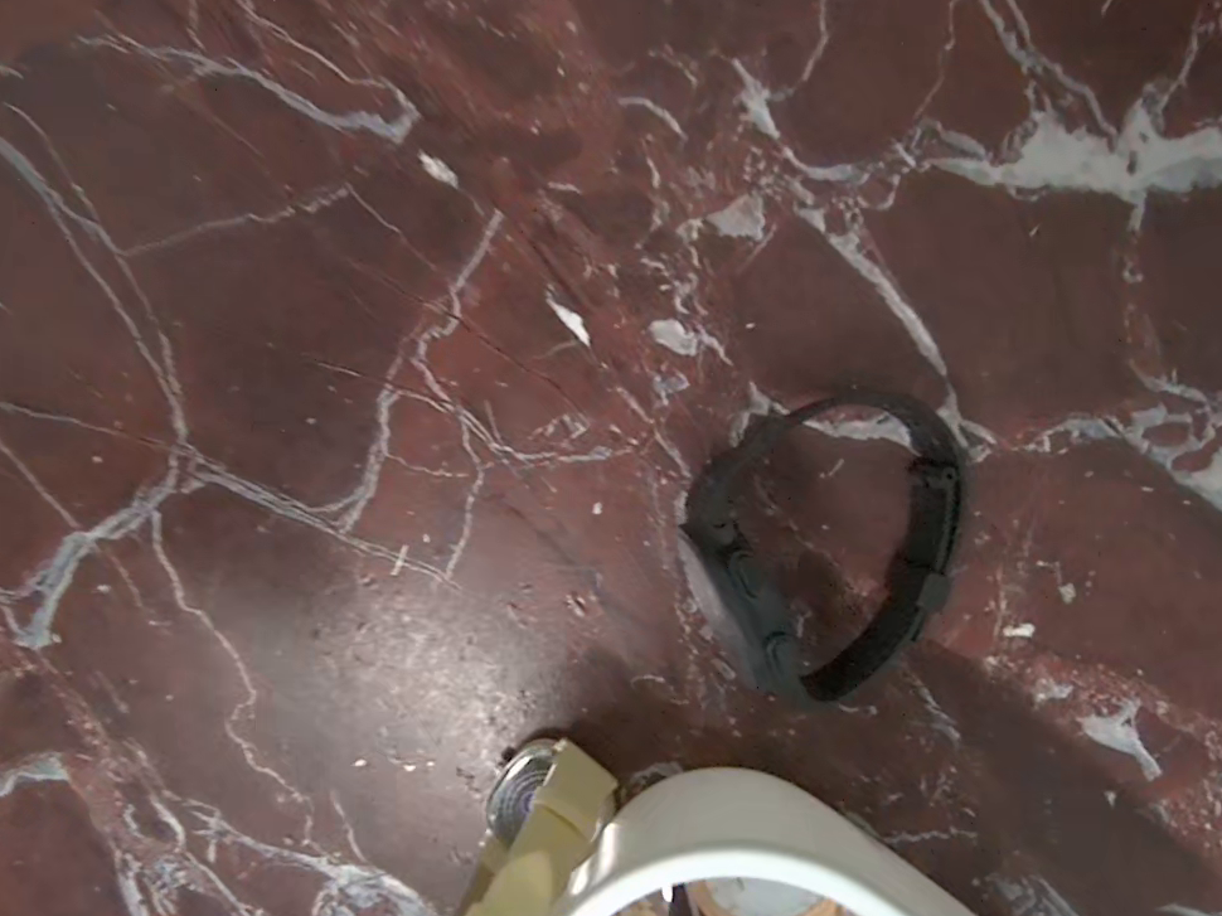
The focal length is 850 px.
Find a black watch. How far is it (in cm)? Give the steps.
Pixel: (756, 610)
Edges: (786, 413), (898, 653)
Apparent span = sqrt((898 - 786)^2 + (653 - 413)^2) = 265 px
Actual span: about 6.3 cm
Distance = focal length * actual span / apparent span = 850 * 6.3 / 265 = 20.2 cm
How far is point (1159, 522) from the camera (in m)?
0.22
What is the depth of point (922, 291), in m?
0.21
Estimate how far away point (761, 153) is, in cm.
21.1
